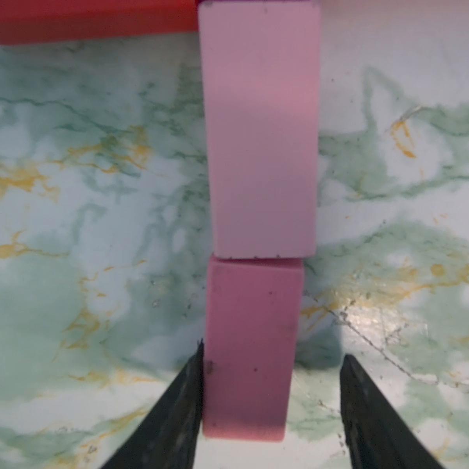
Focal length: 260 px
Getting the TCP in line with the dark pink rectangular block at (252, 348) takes zero centimetres to the left and two centimetres up.
